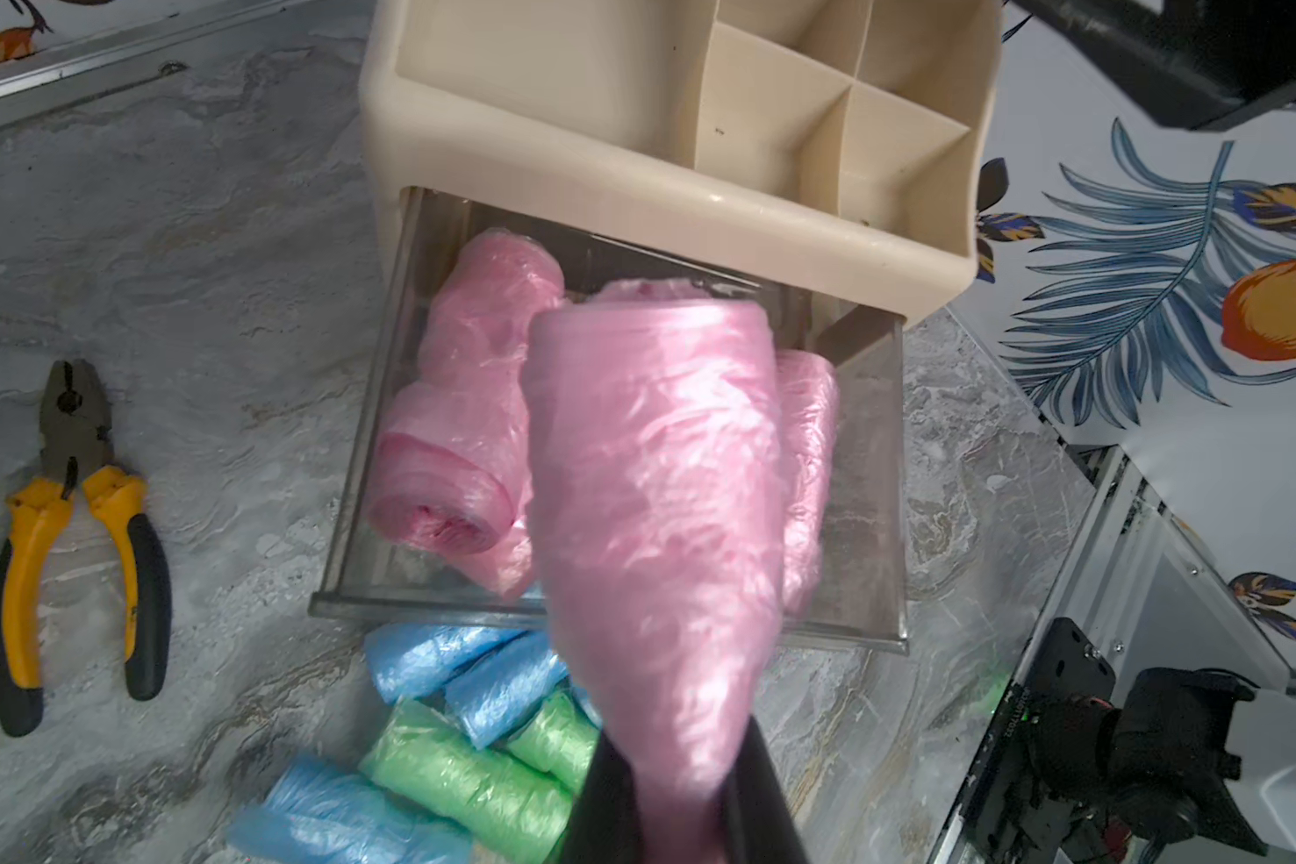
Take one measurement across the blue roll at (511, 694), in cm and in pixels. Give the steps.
True size ~ 3.9 cm
Opposite edges: (485, 656), (528, 718)
Size in pixels = sqrt((528 - 485)**2 + (718 - 656)**2) = 75 px
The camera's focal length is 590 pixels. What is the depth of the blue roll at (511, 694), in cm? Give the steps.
Depth = focal length * true size / size in pixels = 590 * 3.9 / 75 = 30.7 cm
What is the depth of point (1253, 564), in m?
0.591
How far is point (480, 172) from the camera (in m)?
0.165
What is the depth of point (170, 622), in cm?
29.0
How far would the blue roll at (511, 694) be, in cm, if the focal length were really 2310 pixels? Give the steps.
Depth = focal length * true size / size in pixels = 2310 * 3.9 / 75 = 120.1 cm
